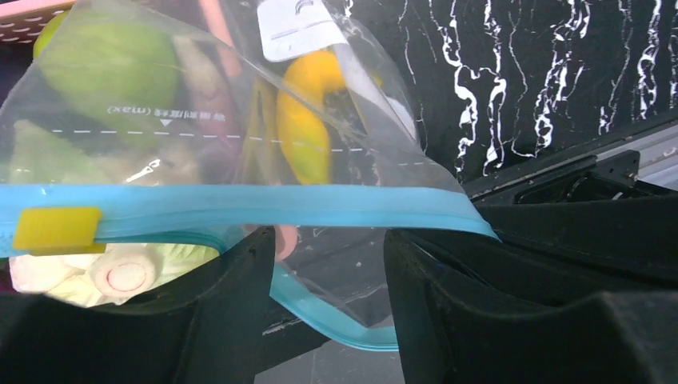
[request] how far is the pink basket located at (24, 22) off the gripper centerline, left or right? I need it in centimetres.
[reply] My estimate is 17.5 centimetres left.
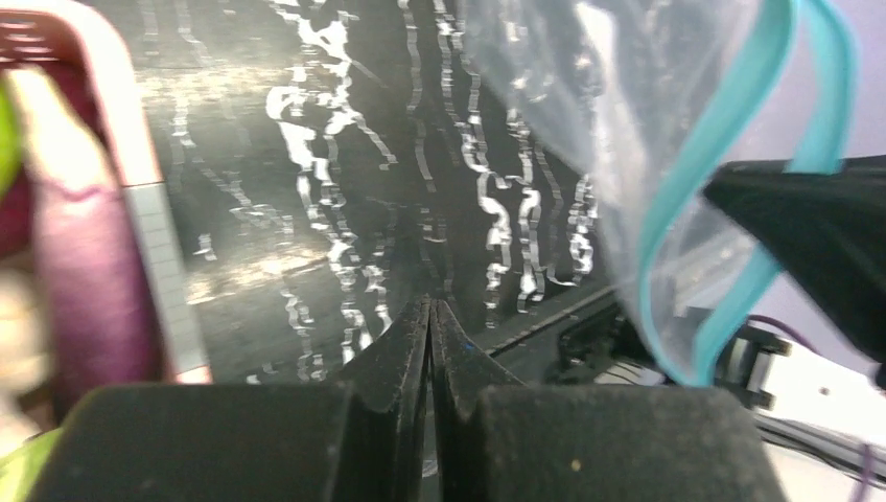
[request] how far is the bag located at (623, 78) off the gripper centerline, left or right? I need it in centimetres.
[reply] My estimate is 19.0 centimetres right.
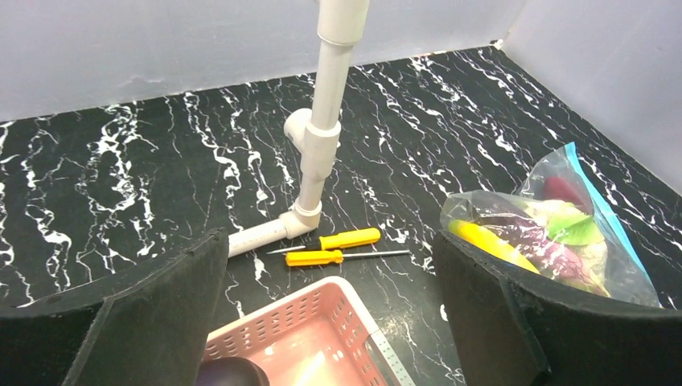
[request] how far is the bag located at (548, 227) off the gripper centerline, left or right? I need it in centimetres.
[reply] My estimate is 23.4 centimetres right.
